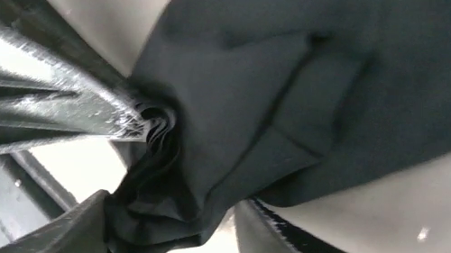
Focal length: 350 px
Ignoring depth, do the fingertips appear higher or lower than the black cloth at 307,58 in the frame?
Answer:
Lower
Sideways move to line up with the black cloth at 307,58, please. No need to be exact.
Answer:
Right: 4 cm
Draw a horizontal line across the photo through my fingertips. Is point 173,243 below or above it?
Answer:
Below
